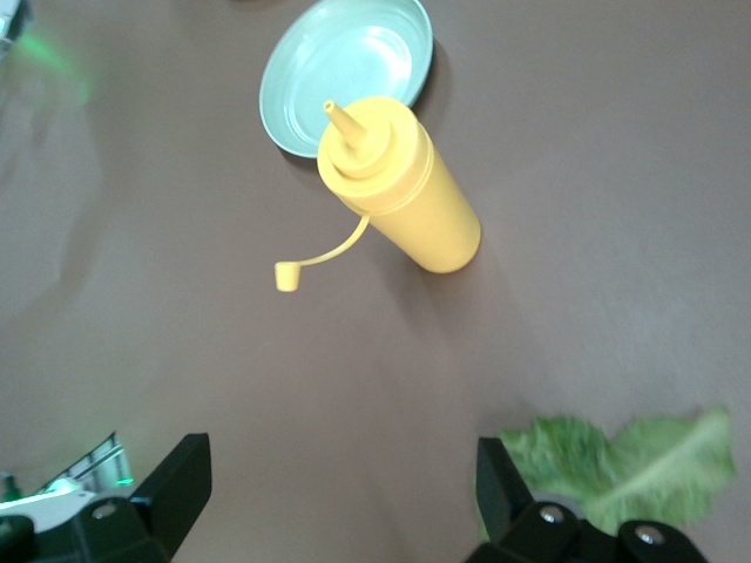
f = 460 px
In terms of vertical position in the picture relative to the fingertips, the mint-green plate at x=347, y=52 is further up.
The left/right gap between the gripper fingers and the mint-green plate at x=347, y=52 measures 1.9 cm left.
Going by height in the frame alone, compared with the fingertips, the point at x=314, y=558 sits lower.
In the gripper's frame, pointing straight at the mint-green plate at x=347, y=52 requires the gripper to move up.
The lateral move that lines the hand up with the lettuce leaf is 18.3 cm right.
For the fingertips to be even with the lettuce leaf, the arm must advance 10.0 cm.
